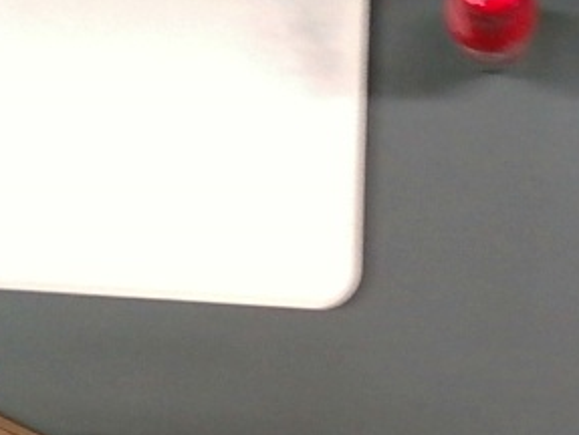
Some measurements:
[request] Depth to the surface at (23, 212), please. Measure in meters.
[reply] 0.647 m.
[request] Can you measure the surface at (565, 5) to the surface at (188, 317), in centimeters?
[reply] 36.5 cm.
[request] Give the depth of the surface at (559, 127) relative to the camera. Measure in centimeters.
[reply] 55.2 cm.
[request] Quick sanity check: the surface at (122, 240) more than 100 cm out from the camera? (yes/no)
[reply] No.
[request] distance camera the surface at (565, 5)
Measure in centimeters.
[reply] 54.4 cm.
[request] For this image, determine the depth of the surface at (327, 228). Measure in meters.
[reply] 0.593 m.
